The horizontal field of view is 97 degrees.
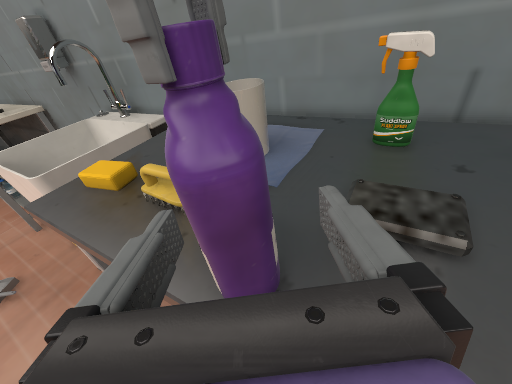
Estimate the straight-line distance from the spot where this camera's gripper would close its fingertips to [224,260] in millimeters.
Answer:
92

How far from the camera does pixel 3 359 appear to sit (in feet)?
3.750

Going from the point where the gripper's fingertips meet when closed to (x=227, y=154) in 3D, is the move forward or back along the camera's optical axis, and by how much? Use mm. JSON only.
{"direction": "forward", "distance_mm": 19}

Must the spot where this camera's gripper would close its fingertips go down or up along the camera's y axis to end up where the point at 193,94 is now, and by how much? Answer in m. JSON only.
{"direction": "up", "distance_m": 0.096}

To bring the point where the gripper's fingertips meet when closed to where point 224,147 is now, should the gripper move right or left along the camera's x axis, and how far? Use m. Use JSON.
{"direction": "left", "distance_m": 0.019}

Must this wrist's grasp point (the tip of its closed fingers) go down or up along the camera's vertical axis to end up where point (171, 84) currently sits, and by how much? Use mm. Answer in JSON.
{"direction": "up", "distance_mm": 102}

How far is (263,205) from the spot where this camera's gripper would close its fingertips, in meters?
0.055

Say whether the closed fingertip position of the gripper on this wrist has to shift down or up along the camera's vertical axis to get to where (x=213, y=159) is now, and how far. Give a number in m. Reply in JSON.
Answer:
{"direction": "up", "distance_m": 0.041}

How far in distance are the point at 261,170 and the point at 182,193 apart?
0.221ft

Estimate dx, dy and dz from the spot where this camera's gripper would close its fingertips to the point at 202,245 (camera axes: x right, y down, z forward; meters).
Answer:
(-0.048, 0.037, 0.073)

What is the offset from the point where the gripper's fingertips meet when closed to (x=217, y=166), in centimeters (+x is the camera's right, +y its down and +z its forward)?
(-2.3, -3.5, 1.7)

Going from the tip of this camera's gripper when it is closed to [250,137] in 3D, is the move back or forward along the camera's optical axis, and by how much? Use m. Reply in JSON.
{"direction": "forward", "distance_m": 0.034}

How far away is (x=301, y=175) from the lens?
0.497 meters

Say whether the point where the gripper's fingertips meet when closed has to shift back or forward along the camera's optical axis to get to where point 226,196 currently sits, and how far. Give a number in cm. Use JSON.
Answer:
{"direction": "forward", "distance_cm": 2.8}

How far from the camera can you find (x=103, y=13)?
38.15 inches

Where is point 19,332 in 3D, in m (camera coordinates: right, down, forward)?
(-1.296, 0.770, 1.246)

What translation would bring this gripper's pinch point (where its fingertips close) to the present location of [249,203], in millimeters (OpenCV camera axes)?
(0, -7, 40)

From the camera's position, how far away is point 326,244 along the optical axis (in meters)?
0.341

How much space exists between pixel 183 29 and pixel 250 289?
251mm

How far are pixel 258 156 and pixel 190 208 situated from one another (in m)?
0.072
